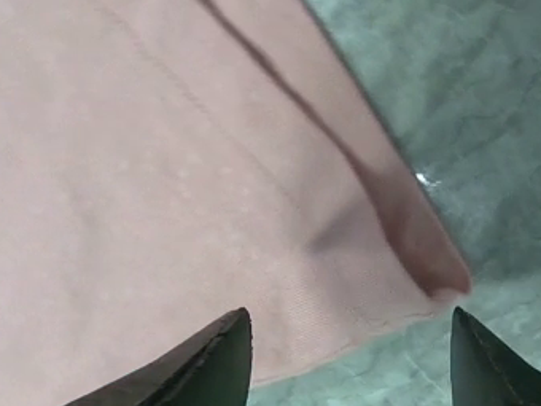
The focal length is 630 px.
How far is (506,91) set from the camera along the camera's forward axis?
0.422 ft

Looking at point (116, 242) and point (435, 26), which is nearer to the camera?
point (435, 26)

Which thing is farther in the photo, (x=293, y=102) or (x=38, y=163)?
(x=38, y=163)

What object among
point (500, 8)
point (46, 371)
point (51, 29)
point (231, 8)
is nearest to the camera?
point (500, 8)

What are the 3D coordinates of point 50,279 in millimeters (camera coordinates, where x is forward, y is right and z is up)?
(211, -69, -25)

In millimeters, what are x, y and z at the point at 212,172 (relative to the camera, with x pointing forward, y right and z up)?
(167, -14, 8)

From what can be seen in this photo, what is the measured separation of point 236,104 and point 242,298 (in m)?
0.06

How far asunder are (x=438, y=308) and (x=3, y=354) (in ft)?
0.54

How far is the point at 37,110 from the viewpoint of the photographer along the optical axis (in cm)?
17.8

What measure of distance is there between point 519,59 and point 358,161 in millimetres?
44

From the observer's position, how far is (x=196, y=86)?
15.6 centimetres

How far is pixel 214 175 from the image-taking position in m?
0.17

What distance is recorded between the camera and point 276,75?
147 millimetres

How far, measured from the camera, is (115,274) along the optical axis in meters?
0.20

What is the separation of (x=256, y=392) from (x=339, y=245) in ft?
0.22

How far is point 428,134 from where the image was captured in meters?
0.14

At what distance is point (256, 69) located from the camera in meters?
0.15

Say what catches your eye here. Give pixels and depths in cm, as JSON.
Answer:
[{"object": "pink tee", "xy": [72, 145], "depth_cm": 18.0}]
